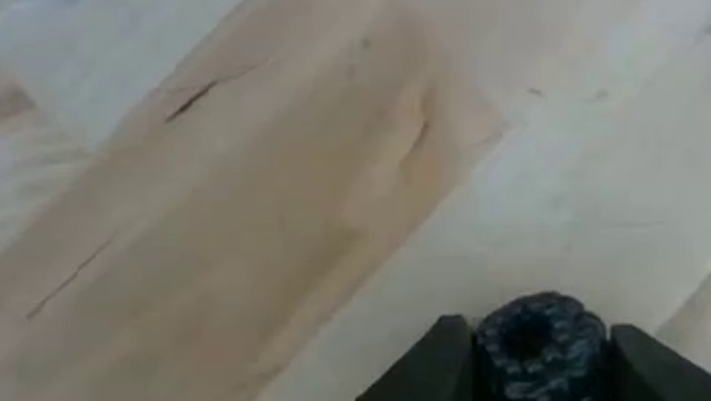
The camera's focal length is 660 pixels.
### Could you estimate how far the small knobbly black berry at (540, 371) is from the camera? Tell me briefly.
The small knobbly black berry at (540, 371) sits about 9.0 cm away.

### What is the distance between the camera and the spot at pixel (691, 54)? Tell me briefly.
It's roughly 10.5 cm from the lens.

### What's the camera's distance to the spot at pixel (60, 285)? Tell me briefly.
I'd say 10.7 cm.

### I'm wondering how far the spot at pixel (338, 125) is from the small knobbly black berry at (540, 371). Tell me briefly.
Looks like 4.8 cm.

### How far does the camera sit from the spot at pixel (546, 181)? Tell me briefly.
Somewhere near 10.6 cm.

